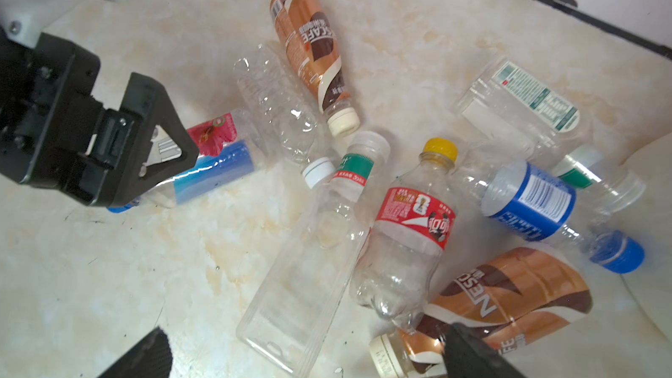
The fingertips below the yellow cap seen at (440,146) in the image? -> yes
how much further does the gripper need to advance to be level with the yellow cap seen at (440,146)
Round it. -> approximately 7in
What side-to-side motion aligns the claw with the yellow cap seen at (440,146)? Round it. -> 5in right
